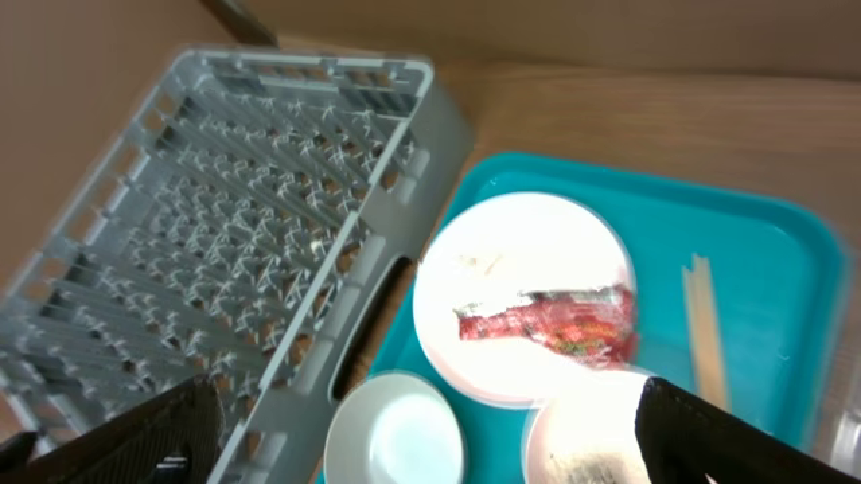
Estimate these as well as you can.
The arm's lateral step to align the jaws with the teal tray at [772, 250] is ten inches right.
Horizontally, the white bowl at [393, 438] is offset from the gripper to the left.
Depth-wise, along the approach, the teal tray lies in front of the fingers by nine inches.
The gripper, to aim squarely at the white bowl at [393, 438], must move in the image down.
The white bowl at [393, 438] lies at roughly fifteen inches from the camera.
